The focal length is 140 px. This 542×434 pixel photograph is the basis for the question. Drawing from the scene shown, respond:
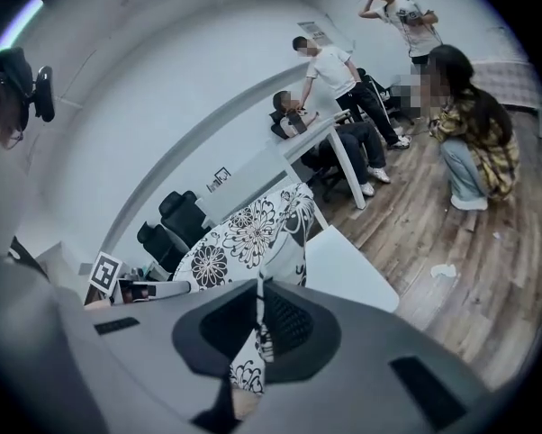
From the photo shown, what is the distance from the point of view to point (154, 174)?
1.233 metres

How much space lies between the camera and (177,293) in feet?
0.668

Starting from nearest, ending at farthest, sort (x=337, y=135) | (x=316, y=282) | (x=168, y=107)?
(x=316, y=282), (x=337, y=135), (x=168, y=107)

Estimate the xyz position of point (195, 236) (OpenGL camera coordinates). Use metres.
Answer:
(-0.845, -0.220, -1.409)

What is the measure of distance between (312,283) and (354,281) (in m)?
0.128

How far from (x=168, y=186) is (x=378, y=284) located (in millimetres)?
1875

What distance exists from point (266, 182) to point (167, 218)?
1422 mm

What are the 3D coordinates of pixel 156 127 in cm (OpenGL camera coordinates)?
(-123.4, 96.2, -103.2)

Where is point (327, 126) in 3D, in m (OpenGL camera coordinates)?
(0.333, 0.532, -0.680)

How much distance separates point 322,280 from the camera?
0.386 metres

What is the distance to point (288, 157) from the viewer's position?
2.197ft

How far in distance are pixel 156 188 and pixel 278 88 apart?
6.284 ft

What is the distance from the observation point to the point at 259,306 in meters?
0.093

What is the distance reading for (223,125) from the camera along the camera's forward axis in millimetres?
1305

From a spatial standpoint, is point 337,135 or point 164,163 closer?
point 337,135

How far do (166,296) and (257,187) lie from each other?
0.389 m

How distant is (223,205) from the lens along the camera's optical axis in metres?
0.470

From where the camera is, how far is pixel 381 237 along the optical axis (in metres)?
0.723

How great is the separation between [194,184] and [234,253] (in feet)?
4.804

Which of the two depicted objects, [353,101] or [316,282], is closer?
[316,282]

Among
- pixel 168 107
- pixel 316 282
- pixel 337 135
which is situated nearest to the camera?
pixel 316 282

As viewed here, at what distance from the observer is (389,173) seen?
1.007 m

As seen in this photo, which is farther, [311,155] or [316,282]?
[311,155]
